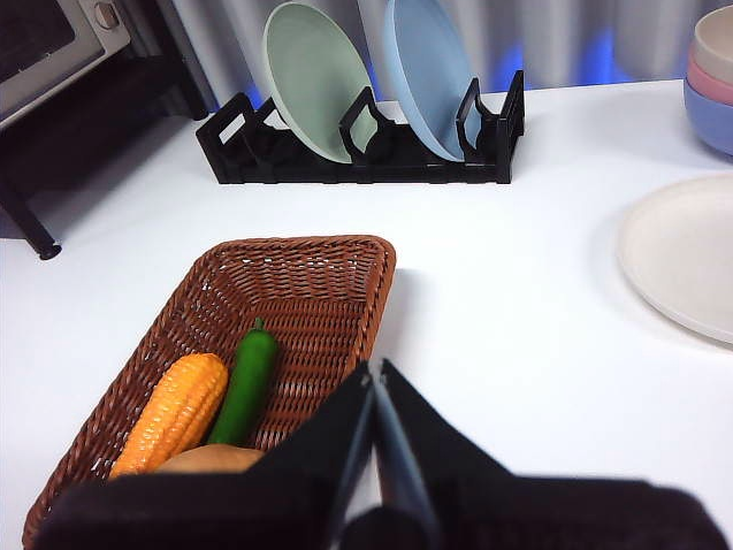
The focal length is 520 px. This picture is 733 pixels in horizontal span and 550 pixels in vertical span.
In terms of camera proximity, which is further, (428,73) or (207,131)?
(207,131)

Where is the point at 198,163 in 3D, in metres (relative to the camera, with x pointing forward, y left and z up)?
(0.797, 0.256, 0.169)

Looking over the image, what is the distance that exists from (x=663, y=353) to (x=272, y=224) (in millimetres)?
434

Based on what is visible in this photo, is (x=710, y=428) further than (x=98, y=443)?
No

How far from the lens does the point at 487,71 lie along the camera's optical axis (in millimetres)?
746

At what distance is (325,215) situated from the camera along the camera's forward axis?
624 mm

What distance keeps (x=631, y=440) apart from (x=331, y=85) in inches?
21.23

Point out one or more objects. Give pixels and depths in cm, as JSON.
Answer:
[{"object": "black dish rack", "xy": [387, 166], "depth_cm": 63.7}, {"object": "corn", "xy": [173, 413], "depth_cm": 36.3}, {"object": "dark green cucumber", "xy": [244, 384], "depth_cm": 39.3}]

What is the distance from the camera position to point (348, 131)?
0.626 meters

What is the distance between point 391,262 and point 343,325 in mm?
75

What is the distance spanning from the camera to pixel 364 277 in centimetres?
46.9

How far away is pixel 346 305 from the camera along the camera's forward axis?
1.571 feet

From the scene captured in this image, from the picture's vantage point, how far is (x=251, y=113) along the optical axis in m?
0.735

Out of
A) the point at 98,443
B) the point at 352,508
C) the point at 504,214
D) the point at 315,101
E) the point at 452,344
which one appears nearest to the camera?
the point at 352,508

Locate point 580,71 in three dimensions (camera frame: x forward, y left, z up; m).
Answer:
(0.716, -0.296, 0.281)

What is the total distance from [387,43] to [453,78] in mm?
154

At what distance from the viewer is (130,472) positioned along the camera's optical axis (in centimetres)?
33.7

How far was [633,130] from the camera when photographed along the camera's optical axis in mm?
610
